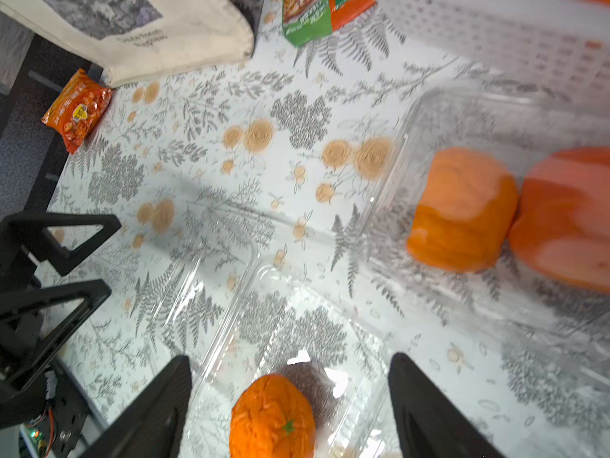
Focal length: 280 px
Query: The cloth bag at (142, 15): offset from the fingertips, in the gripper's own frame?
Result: Using the gripper's own axes, the move from the fingertips to the cloth bag at (142, 15) is 0.191m left, 0.138m up and 0.368m forward.
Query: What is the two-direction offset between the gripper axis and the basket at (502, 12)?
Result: Roughly 0.109m right and 0.109m up.
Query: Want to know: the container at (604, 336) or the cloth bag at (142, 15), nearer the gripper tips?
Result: Closer one's the container.
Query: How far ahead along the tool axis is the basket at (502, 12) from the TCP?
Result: That'd be 0.108m.
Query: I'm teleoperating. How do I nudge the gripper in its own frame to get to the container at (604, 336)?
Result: Move the gripper 0.193m right, 0.051m down and 0.059m forward.
